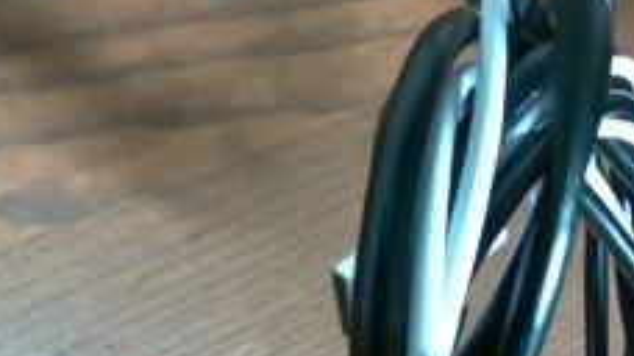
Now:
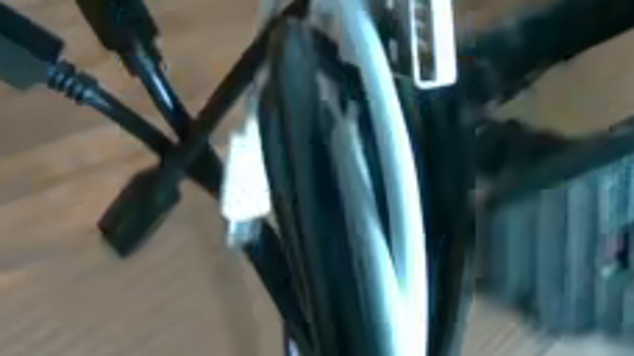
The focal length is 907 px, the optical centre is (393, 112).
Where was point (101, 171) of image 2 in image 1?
[406, 35]
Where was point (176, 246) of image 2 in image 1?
hidden
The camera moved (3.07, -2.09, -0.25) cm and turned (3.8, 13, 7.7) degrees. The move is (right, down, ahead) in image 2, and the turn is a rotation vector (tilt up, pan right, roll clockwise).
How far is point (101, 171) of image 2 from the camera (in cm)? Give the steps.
Match in image 1: (406, 35)
Lens distortion: small
With the camera's turn undone = (406, 35) rotated by (-3.8, -13, -7.7) degrees = (191, 107)
Parallax in x = 191 - 101 = 90 px
Pixels from centre = 191 - 393 = -202 px
Depth = (focal length · move right - pixels from centre · move ahead) / parallax = (907 · 3.07 - (-202) · (-0.25)) / 90 = (2784.49 - 50.5) / 90 = 2733.99 / 90 = 30.4 cm
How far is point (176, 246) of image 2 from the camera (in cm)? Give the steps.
Match in image 1: hidden, so can't triangulate
Depth ≈ 31.4 cm
